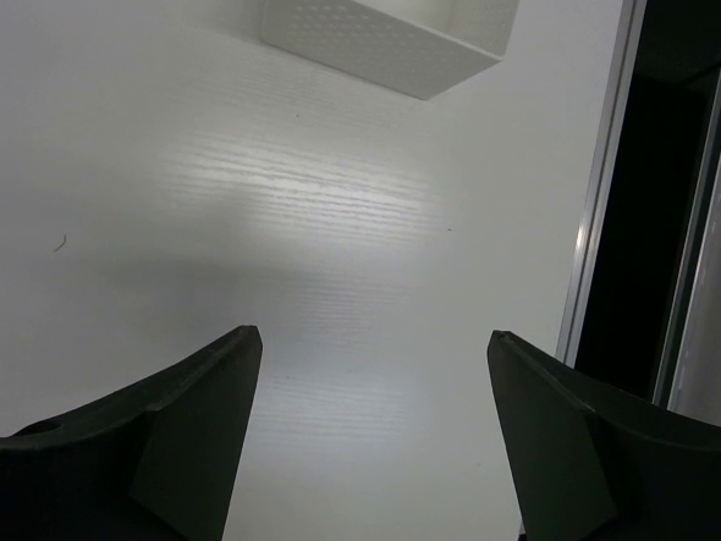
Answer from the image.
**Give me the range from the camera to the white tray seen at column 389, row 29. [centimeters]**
23.9cm

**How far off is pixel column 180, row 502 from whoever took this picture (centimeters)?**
9.1cm

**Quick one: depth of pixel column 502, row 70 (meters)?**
0.347m

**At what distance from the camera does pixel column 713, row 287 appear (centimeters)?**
48.6cm

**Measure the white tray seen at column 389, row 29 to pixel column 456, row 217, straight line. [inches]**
6.0in

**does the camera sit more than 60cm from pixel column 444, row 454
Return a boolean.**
false

